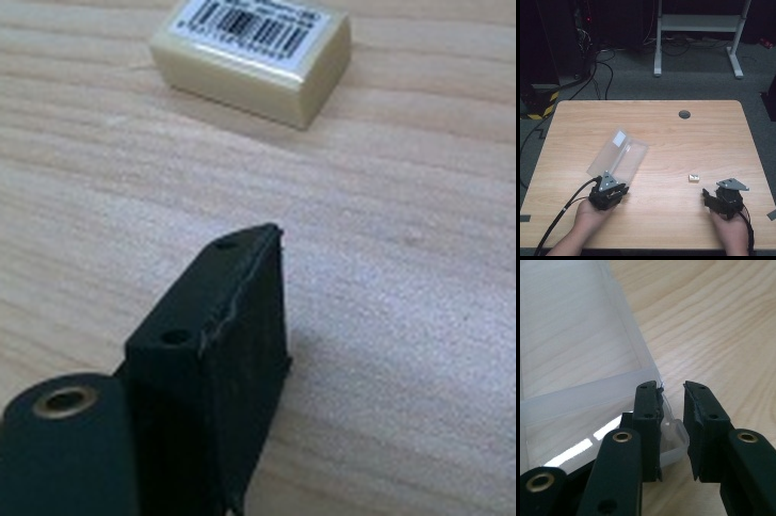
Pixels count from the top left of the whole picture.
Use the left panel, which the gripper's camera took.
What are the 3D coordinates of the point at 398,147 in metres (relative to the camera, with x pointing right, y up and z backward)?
(0.027, 0.021, -0.125)

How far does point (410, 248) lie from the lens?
11.4 centimetres

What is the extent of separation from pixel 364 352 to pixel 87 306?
0.048 meters

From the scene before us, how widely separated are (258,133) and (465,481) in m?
0.076

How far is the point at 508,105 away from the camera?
12.6 cm

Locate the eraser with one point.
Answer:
(251,47)

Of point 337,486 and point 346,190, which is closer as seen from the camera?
point 337,486

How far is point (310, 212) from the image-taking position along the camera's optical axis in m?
0.122

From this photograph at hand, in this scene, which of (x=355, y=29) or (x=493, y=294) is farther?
(x=355, y=29)

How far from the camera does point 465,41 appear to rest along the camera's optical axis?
136 millimetres

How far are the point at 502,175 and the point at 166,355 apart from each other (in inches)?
3.06

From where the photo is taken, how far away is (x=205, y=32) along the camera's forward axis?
130mm

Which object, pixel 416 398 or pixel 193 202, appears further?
pixel 193 202

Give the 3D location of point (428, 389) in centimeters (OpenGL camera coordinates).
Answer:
(2.7, -2.1, -10.2)

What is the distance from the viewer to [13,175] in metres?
0.138

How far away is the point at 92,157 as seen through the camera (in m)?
0.137

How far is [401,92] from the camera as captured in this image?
132 mm

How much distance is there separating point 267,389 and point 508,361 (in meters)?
0.041
